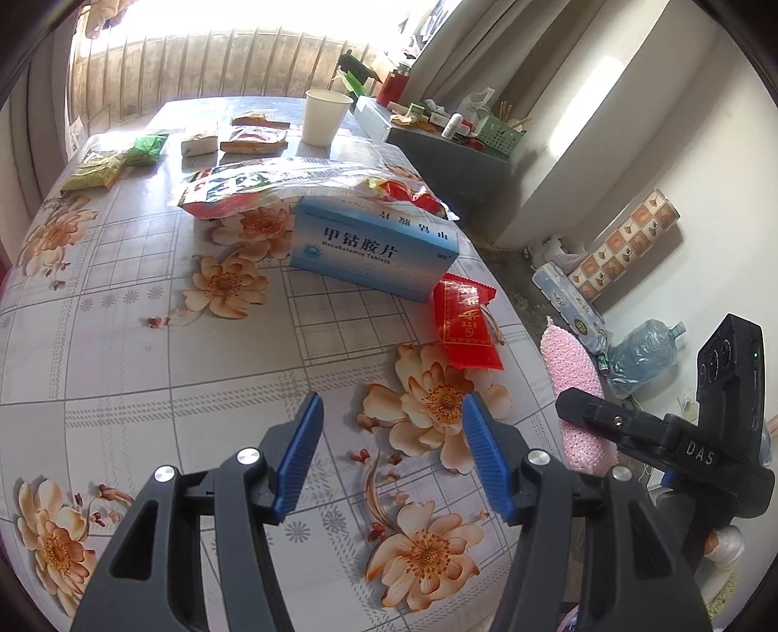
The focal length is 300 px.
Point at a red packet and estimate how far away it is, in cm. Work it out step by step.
Location: (467, 321)
Edges: (435, 325), (487, 320)
Apparent size = √((487 - 435)² + (325 - 320)²) = 52 px
True size ≈ 4.4 cm
Depth = focal length × true size / apparent size = 300 × 4.4 / 52 = 25.4 cm
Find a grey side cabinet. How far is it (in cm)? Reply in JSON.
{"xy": [438, 156], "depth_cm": 90.6}
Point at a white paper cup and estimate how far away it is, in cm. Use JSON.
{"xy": [325, 117], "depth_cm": 35.6}
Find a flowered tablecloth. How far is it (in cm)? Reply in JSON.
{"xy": [146, 365], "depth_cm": 15.9}
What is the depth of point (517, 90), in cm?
95.0
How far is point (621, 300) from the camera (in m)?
1.269
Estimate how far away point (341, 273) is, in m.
0.257
